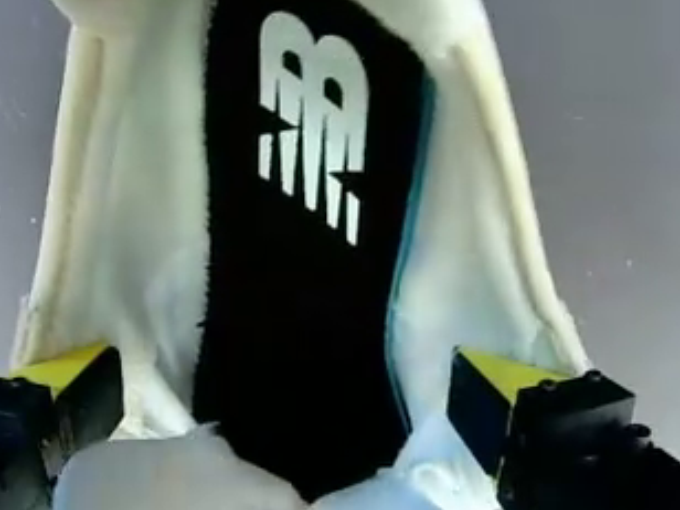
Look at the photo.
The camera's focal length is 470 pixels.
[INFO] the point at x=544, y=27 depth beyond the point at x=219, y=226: 0.021 metres.
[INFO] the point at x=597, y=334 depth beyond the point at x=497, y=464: 0.119 metres.
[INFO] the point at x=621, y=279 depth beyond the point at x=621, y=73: 0.039 metres.
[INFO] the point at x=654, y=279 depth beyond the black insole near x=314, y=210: 0.055 metres.
